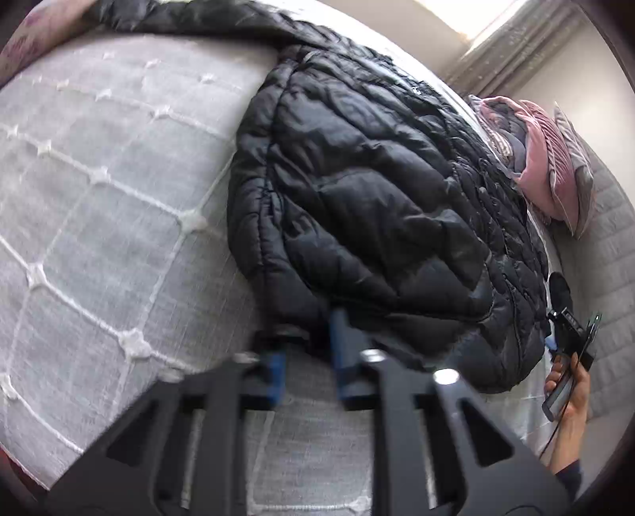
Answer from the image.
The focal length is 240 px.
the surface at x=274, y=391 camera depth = 2.6 inches
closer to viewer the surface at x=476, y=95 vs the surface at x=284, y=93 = the surface at x=284, y=93
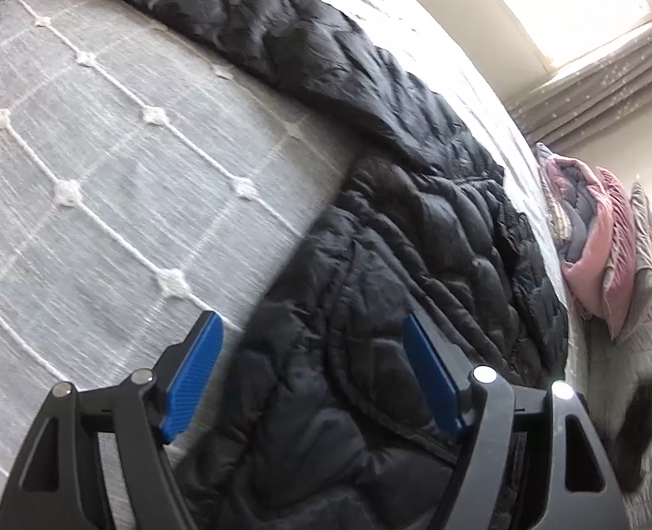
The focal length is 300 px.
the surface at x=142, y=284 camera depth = 4.6 inches
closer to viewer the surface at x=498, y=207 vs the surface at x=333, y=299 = the surface at x=333, y=299
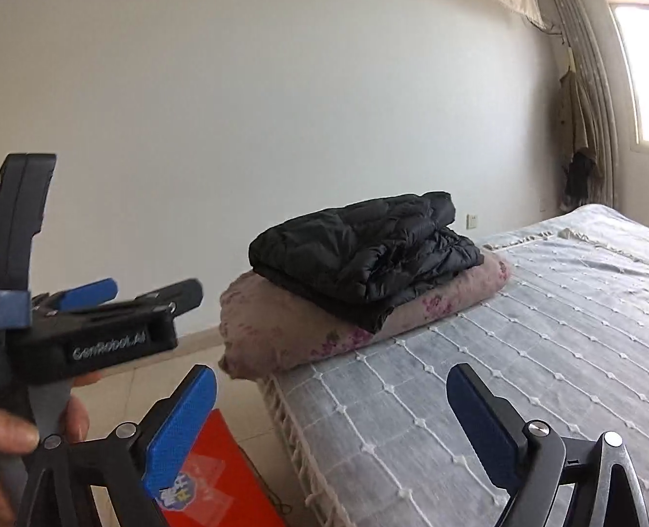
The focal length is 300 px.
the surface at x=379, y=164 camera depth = 48.4 inches
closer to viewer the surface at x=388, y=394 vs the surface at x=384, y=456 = the surface at x=384, y=456
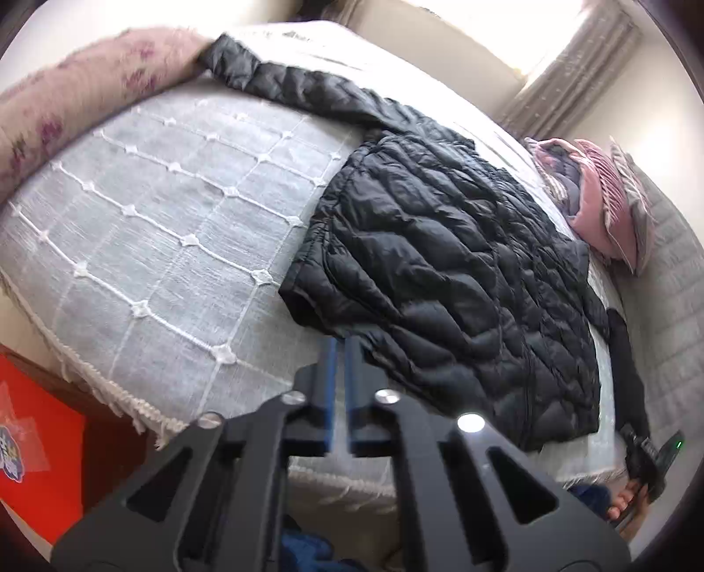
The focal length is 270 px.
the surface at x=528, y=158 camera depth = 41.3 inches
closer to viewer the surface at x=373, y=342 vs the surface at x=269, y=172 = the surface at x=373, y=342
